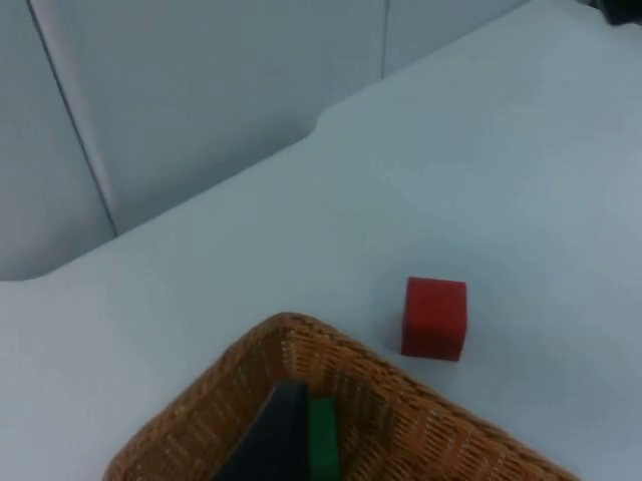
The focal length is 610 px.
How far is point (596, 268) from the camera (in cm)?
59.6
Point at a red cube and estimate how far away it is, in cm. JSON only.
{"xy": [433, 317], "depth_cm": 49.5}
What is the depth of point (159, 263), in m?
0.61
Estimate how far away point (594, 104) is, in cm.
79.1
